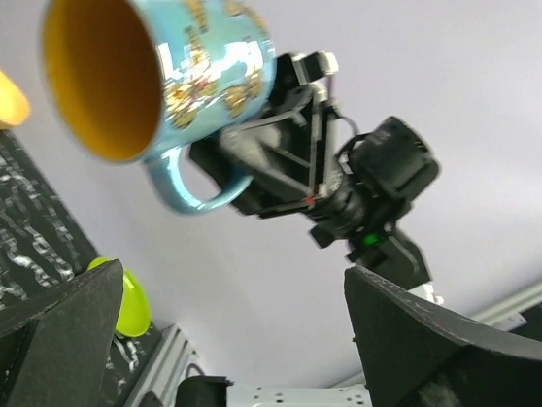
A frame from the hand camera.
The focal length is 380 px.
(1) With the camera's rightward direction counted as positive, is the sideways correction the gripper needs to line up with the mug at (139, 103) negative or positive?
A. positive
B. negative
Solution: B
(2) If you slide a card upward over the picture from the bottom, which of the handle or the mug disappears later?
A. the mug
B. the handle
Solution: A
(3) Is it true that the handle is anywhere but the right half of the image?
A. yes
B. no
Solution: A
